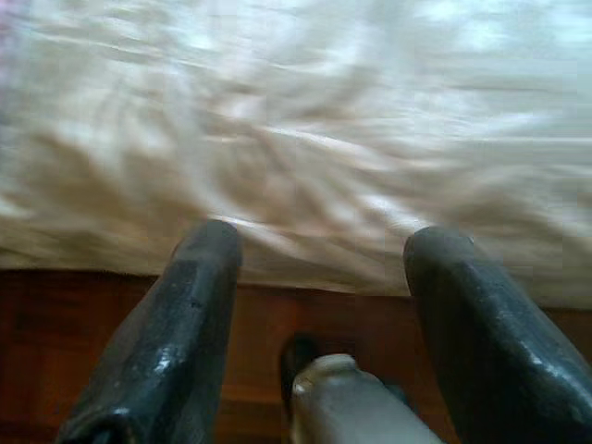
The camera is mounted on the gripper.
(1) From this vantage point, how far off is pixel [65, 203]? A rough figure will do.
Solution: 0.27 m
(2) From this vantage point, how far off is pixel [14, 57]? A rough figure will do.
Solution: 0.27 m
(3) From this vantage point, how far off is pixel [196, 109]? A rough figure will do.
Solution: 0.26 m
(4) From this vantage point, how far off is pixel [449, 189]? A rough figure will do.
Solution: 0.26 m
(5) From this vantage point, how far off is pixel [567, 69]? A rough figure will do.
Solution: 0.27 m
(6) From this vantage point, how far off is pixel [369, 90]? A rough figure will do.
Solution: 0.27 m
